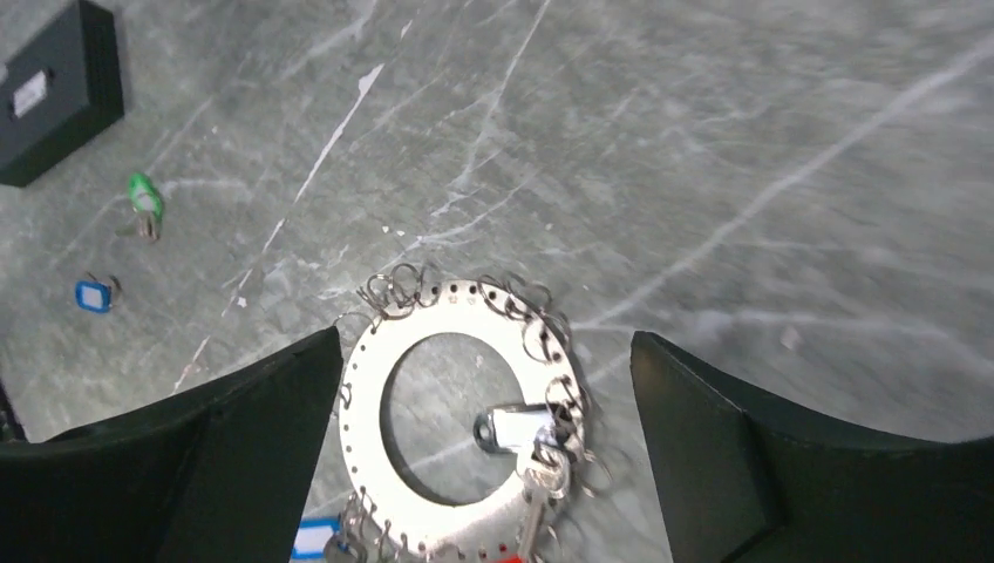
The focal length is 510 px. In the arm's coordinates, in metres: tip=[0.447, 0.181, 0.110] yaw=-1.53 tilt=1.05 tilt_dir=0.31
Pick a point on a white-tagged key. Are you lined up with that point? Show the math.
White-tagged key: at (546, 474)
Spot straight below the gripper: (582, 342)
Offset right in the picture ≈ -0.018 m
Offset up in the picture ≈ -0.061 m
Picture right, in the arm's axes = (cos(yaw), sin(yaw)) = (cos(-1.53), sin(-1.53)) = (0.041, -0.999)
Picture up, in the arm's axes = (-sin(yaw), cos(yaw)) = (0.999, 0.041)
Move = offset right × picture right + offset up × picture up = -0.018 × (0.041, -0.999) + (-0.061) × (0.999, 0.041) = (-0.062, 0.015) m
Target = tip + move = (0.447, 0.181) + (-0.062, 0.015) = (0.385, 0.196) m
Distance to move = √((-0.062)² + 0.015²) = 0.064 m
Lined up (within 0.02 m)? 0.064 ≥ 0.02, so no
